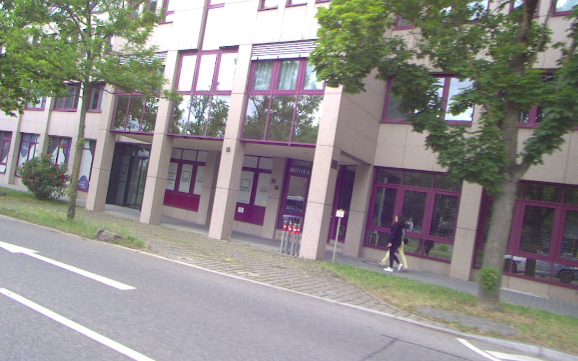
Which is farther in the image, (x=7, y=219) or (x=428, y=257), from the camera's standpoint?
(x=428, y=257)

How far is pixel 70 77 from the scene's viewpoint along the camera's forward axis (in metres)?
13.1

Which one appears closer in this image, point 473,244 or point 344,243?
point 473,244

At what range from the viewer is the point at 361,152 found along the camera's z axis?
48.4 feet

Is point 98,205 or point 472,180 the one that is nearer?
point 472,180

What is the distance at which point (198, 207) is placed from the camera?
67.2ft

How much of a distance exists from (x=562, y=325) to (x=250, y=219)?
13.0 metres

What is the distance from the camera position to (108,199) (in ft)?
76.8

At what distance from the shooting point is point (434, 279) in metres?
12.3

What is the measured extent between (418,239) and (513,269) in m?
2.99

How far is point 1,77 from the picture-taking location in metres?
21.3

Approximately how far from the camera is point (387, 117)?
16.7 metres

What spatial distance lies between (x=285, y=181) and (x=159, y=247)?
789 cm

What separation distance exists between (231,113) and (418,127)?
790 centimetres

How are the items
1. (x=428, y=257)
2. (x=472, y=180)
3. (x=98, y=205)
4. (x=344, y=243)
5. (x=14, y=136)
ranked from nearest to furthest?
1. (x=472, y=180)
2. (x=428, y=257)
3. (x=344, y=243)
4. (x=98, y=205)
5. (x=14, y=136)

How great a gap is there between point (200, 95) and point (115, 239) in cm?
757

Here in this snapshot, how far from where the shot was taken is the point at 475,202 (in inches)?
537

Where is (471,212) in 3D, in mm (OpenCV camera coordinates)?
(5738, 980, 13685)

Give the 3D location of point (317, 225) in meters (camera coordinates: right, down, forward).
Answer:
(0.84, 1.29, 12.88)

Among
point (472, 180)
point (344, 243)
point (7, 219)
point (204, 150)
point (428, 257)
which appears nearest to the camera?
point (472, 180)

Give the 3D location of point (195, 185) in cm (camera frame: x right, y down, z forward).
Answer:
(-454, 25, 2069)

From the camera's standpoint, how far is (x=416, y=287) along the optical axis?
9.37 meters

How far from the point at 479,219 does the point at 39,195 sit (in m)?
18.3
